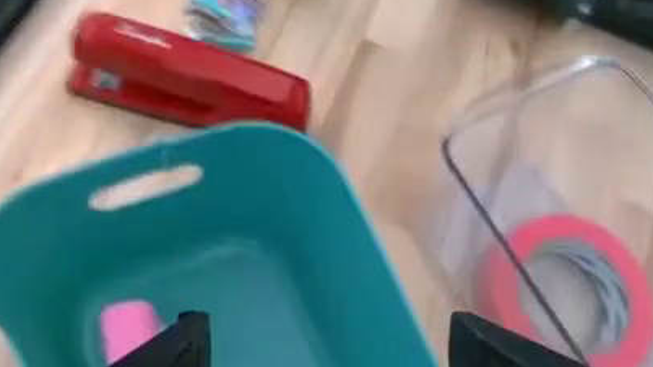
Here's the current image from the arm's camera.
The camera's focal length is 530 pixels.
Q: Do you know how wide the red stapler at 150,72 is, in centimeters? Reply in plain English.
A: To grasp the red stapler at 150,72, the gripper must open about 6.0 cm.
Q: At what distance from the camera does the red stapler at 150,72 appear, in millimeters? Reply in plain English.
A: The range from the camera to the red stapler at 150,72 is 356 mm.
